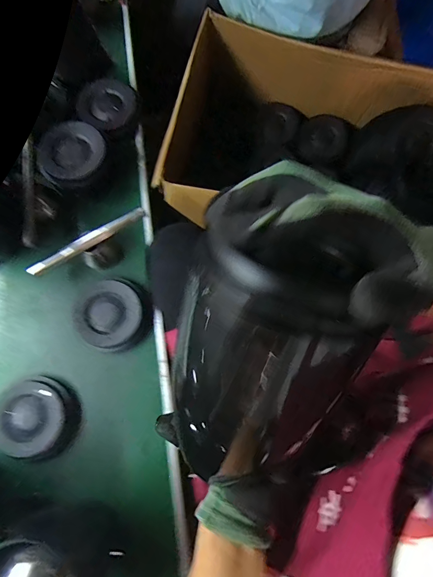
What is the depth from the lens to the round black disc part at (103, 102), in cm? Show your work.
Opposite edges: (75, 106), (138, 106)
True size across the view ≈ 11.7 cm
Apparent size = 138 - 75 = 63 px
Focal length ≈ 340 px
Depth = focal length · true size / apparent size = 340 · 11.7 / 63 = 63.1 cm
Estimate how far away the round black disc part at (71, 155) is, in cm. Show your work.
Opposite edges: (36, 155), (106, 155)
True size across the view ≈ 11.8 cm
Apparent size = 106 - 36 = 70 px
Depth = focal length · true size / apparent size = 340 · 11.8 / 70 = 57.3 cm
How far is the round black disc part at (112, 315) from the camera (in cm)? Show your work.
Opposite edges: (74, 315), (151, 315)
True size across the view ≈ 12.8 cm
Apparent size = 151 - 74 = 77 px
Depth = focal length · true size / apparent size = 340 · 12.8 / 77 = 56.5 cm
